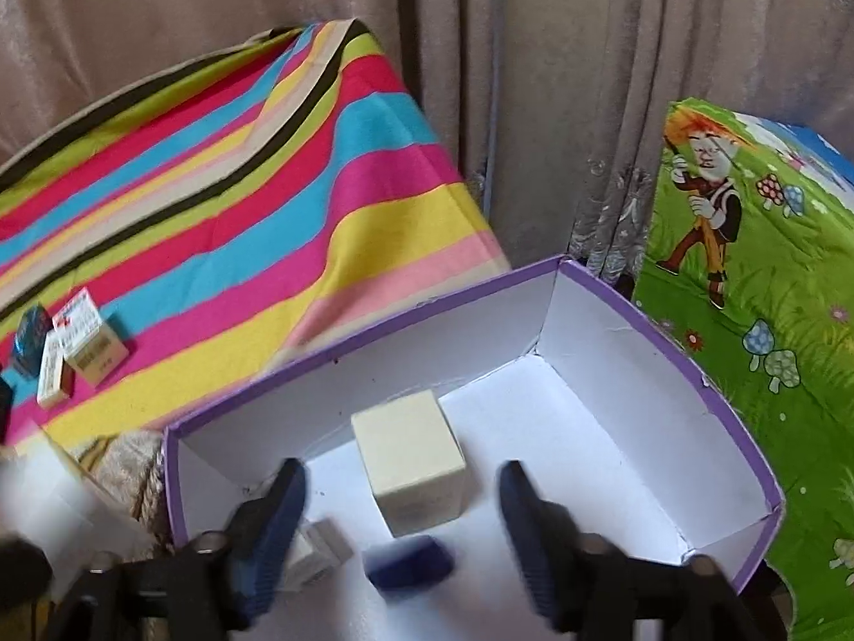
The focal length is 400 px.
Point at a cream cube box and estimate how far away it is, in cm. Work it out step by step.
Pixel: (411, 464)
Edges: (368, 479), (459, 447)
Span in pixels = sqrt((459 - 368)^2 + (479 - 447)^2) = 96 px
Actual span: about 5.0 cm
Depth = focal length * actual span / span in pixels = 400 * 5.0 / 96 = 20.8 cm
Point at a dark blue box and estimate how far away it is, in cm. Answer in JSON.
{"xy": [411, 560], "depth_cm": 24.7}
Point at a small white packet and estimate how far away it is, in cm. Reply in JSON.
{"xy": [321, 551], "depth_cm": 21.5}
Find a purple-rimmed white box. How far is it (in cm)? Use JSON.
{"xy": [655, 374], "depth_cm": 23.3}
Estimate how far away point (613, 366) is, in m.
0.270
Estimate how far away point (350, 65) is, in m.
0.290
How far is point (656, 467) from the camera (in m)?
0.254
